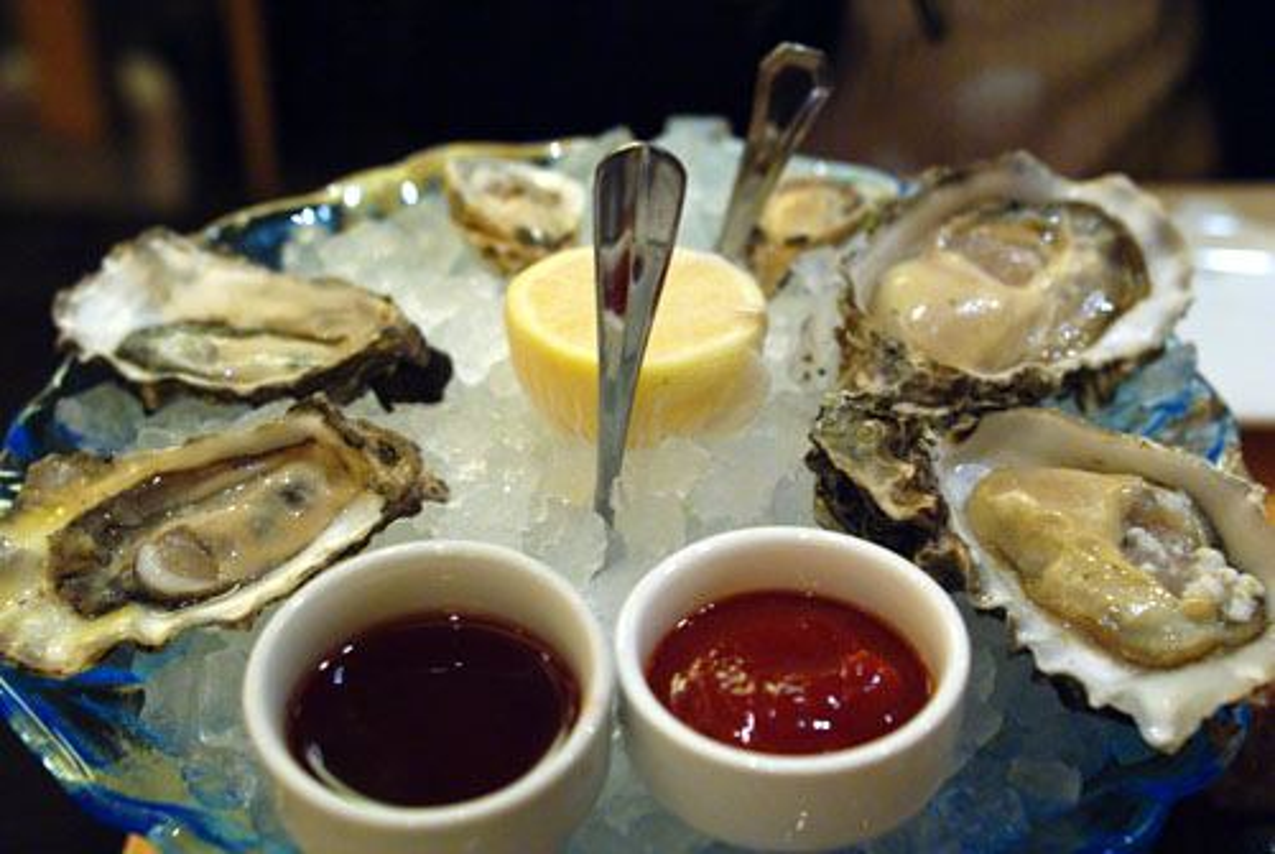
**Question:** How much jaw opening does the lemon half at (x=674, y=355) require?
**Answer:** 56 mm wide.

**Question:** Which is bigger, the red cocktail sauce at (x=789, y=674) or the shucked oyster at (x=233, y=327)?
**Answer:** The bigger one is the shucked oyster.

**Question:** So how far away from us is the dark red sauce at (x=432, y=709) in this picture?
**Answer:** Its depth is about 335 mm.

